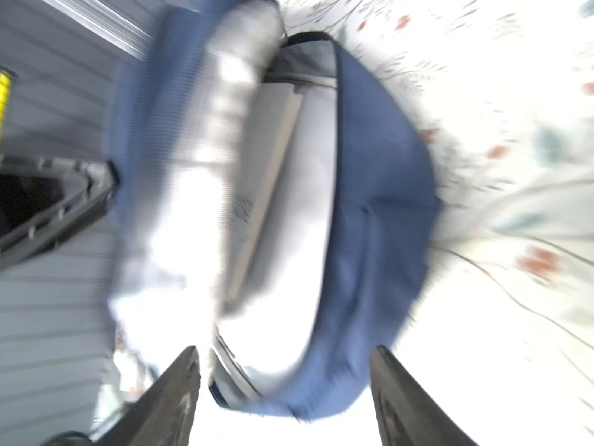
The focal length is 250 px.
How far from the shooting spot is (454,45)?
7.92 inches

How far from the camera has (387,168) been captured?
158 mm

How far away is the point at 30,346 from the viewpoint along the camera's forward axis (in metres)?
0.51

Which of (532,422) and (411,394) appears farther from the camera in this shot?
(532,422)

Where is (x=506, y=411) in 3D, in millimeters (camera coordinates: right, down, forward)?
(119, 100, 149)

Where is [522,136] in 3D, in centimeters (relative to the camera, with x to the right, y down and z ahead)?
(14.4, -5.2, 16.5)

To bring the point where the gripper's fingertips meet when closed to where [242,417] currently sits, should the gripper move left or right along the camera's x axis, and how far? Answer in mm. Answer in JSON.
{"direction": "left", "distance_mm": 55}

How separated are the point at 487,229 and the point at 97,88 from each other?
2.560 ft

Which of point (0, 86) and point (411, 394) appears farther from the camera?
point (0, 86)

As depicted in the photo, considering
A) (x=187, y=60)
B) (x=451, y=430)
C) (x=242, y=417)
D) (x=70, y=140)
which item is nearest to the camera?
(x=451, y=430)

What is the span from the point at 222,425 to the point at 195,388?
0.28 meters

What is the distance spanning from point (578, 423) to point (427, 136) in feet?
0.58

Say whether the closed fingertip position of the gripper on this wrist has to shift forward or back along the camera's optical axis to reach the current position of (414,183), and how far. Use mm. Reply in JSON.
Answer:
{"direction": "forward", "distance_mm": 72}

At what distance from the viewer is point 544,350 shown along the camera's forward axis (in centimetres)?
14.4

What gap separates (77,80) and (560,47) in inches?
31.01

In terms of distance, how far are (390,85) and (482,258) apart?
6.22 inches

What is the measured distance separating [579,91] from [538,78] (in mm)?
22

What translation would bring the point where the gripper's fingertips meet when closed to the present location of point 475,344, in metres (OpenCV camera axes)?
(0.117, 0.023, 0.068)

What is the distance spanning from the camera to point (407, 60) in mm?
225

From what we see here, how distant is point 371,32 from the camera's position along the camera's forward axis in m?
0.26

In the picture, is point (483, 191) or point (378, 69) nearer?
point (483, 191)

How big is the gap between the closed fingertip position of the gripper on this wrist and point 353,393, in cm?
9.0

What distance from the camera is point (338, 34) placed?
287 mm

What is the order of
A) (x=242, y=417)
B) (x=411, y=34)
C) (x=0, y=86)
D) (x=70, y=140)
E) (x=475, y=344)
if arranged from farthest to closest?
1. (x=70, y=140)
2. (x=0, y=86)
3. (x=242, y=417)
4. (x=411, y=34)
5. (x=475, y=344)

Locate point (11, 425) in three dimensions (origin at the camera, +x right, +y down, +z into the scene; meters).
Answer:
(-0.584, 0.388, 0.496)

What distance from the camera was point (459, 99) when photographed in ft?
0.63

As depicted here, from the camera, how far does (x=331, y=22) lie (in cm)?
29.7
